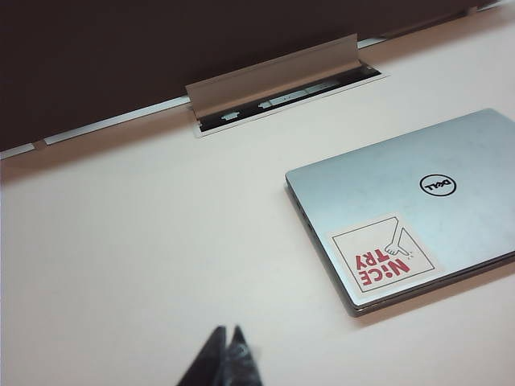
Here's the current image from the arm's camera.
the white sticker how wide
Tell me briefly. -> The width of the white sticker is 87 mm.
How far does the camera sit from the white sticker? Use a full sentence. -> Measured from the camera, the white sticker is 386 mm away.
Not the pixel distance, the real one: how far is the silver laptop at (408, 213) from the white sticker at (381, 252)? Use a full sentence. -> The direct distance between the silver laptop at (408, 213) and the white sticker at (381, 252) works out to 66 mm.
What's the z-distance of the silver laptop from the camera? Use a full sentence. -> The silver laptop has a depth from the camera of 419 mm.
